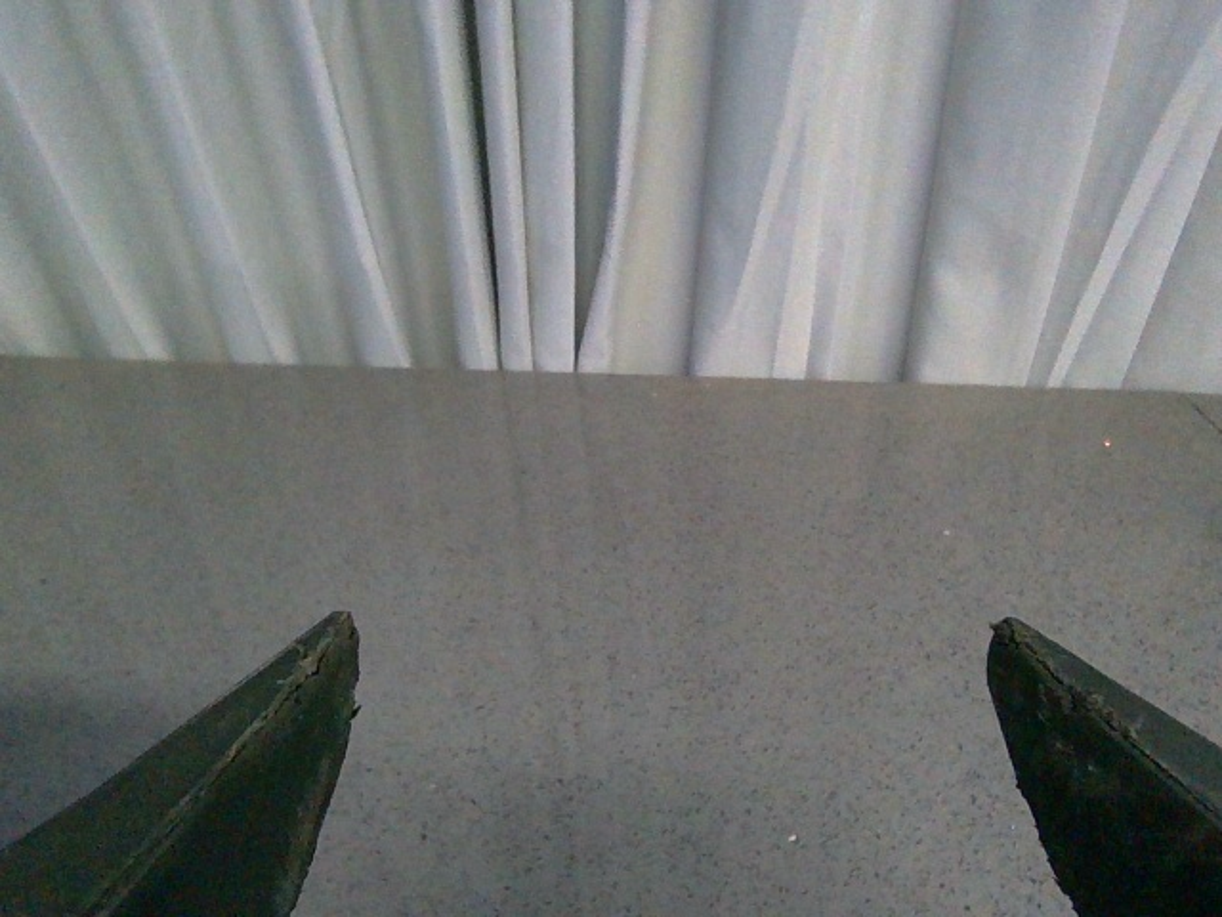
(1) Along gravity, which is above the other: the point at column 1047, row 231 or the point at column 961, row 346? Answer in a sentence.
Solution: Of the point at column 1047, row 231 and the point at column 961, row 346, the point at column 1047, row 231 is higher.
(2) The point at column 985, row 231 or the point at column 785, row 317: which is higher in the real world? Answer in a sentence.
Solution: Of the point at column 985, row 231 and the point at column 785, row 317, the point at column 985, row 231 is higher.
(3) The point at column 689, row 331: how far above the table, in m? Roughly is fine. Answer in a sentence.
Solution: Measured up from the table, the point at column 689, row 331 is at 0.04 meters.
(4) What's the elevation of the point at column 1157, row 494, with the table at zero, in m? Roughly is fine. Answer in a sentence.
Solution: The point at column 1157, row 494 is 0.00 meters above the table.
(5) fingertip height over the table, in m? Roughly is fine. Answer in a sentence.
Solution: To bring its tips level with the table, the hand must descend 0.23 meters.
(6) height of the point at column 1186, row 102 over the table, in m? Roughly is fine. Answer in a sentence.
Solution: Measured up from the table, the point at column 1186, row 102 is at 0.23 meters.
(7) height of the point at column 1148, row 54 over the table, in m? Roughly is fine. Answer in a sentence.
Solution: Relative to the table, the height of the point at column 1148, row 54 is 0.25 meters.
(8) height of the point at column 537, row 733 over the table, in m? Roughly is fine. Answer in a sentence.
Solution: Relative to the table, the height of the point at column 537, row 733 is 0.00 meters.
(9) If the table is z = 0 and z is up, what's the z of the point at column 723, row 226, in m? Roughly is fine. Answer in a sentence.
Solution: The point at column 723, row 226 is 0.14 meters above the table.
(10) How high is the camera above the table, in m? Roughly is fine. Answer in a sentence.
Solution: The lens's height over the table is 0.30 meters.
